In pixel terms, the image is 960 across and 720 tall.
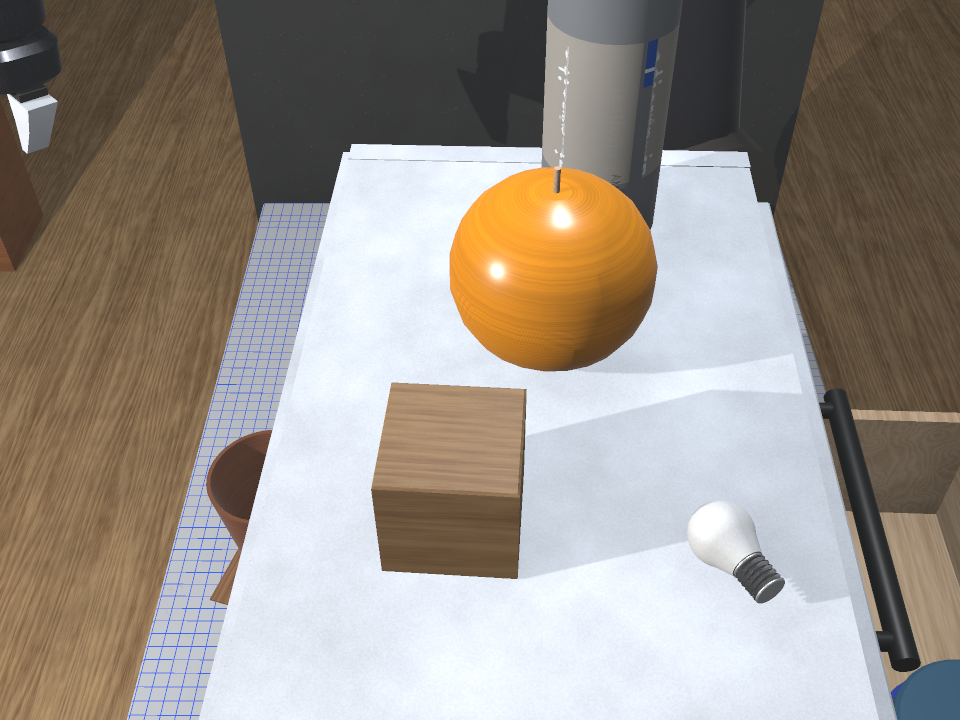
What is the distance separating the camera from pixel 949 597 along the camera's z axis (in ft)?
2.10

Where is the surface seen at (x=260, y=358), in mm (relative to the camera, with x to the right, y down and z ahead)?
(-212, -1, 1005)

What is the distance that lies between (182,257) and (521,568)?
1904mm

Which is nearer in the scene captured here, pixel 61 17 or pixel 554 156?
pixel 554 156

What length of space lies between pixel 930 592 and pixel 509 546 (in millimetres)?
414

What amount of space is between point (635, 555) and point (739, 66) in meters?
0.58

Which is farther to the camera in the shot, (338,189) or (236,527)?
(236,527)

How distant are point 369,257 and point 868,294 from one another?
69.16 inches

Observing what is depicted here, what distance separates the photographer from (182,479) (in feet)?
5.64

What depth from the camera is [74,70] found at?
2.68 m

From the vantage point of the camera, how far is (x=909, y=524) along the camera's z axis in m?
0.68

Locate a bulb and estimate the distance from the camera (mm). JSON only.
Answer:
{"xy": [733, 547], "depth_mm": 339}

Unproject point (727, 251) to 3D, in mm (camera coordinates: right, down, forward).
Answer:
(113, -50, 476)

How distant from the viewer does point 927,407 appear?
181.9 centimetres

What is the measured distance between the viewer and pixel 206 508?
0.88 metres

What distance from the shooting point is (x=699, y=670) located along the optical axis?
12.90 inches

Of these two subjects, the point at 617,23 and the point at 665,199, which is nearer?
the point at 617,23

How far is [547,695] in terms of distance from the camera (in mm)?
322
